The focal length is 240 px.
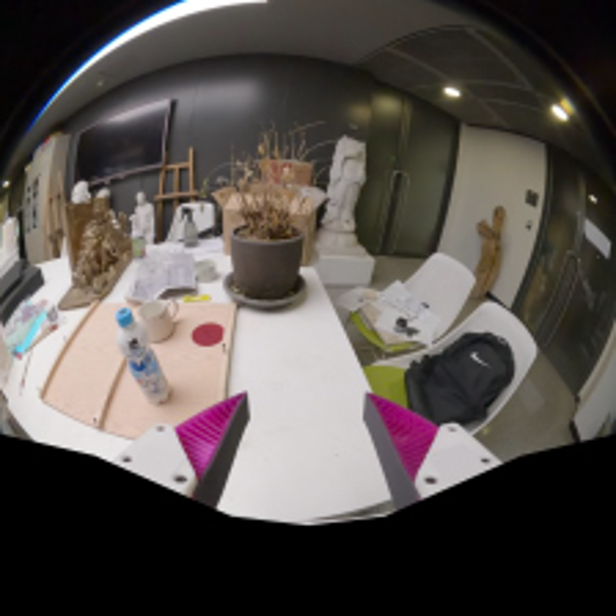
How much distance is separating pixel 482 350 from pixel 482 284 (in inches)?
99.94

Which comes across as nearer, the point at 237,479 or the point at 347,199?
the point at 237,479

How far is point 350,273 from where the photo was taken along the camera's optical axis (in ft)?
7.860

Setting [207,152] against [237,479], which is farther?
[207,152]

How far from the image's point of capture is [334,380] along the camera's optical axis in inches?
20.06

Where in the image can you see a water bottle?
(138, 356)

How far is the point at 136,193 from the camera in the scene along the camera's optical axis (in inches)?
78.66

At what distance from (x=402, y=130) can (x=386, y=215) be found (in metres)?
1.320

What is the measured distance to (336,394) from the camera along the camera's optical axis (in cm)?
47.9

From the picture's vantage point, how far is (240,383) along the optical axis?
0.473m

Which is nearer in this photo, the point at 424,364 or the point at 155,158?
the point at 424,364

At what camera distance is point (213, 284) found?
31.44 inches

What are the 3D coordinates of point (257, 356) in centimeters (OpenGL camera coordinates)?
(-12.3, -11.6, -54.8)

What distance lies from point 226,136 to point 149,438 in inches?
109.83

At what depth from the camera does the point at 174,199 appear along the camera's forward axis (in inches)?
85.71

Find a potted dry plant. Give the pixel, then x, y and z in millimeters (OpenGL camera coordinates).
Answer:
(268, 243), at (-109, 167, -614)

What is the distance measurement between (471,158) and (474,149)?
0.171 m

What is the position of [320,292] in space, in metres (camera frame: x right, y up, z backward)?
(0.038, 0.048, -0.833)

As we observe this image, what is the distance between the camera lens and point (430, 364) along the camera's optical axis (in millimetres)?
862

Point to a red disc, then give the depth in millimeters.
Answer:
[207, 334], 584 millimeters

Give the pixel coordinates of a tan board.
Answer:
[111, 380]
